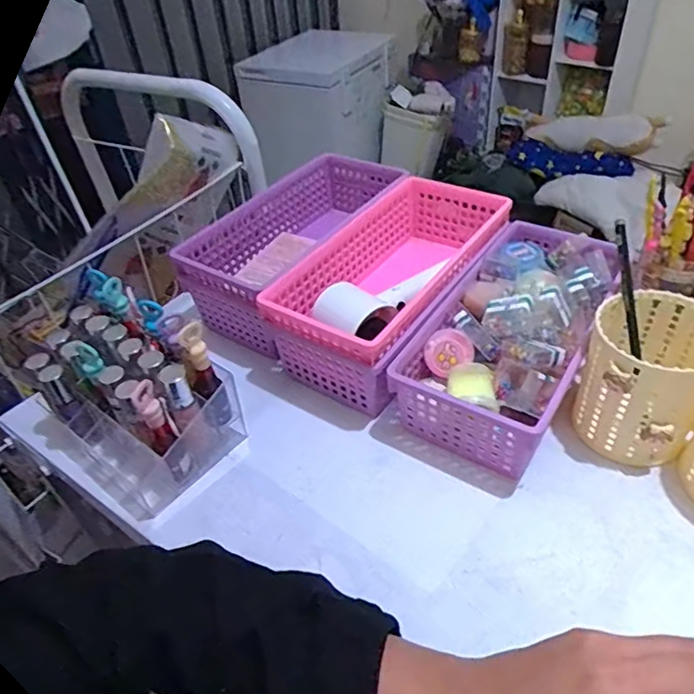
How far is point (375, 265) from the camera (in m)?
0.475
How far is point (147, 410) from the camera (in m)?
0.377
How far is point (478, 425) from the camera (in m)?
0.428
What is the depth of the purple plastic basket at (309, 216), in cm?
57.7
